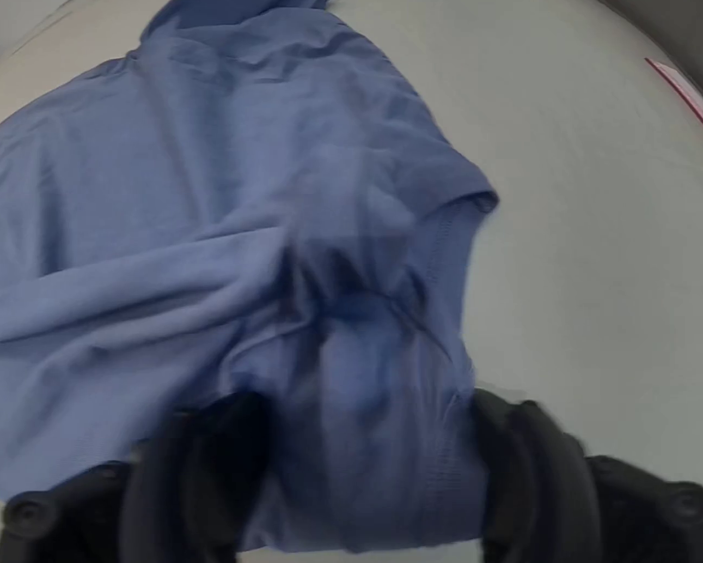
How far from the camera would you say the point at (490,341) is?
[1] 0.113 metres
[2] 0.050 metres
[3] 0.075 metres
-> 1
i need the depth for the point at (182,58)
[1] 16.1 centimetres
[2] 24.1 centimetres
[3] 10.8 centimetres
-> 1
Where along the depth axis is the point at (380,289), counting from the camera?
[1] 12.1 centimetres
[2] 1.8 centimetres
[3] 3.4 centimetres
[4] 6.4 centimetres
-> 1
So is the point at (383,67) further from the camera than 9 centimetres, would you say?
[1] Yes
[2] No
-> 1
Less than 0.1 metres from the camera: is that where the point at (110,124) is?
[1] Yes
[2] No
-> 2
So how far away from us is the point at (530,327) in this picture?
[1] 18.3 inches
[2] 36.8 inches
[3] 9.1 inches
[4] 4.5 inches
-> 4
